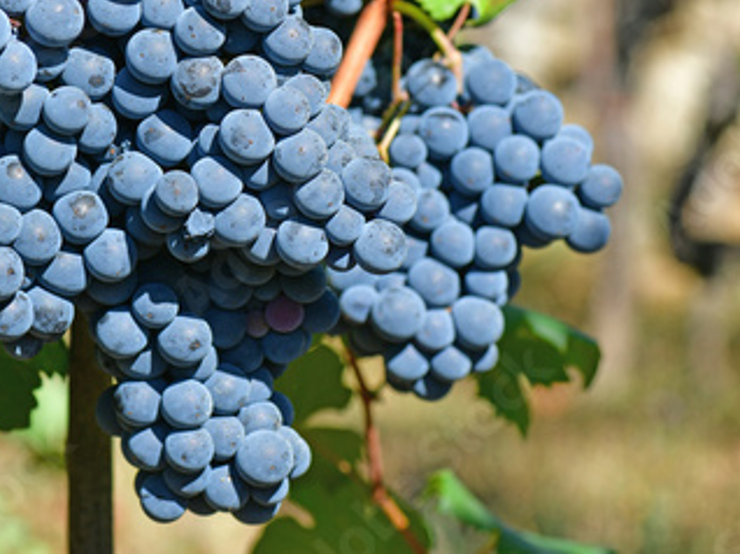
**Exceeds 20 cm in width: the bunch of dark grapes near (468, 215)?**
Nope.

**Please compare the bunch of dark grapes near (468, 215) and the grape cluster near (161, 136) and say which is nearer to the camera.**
The grape cluster.

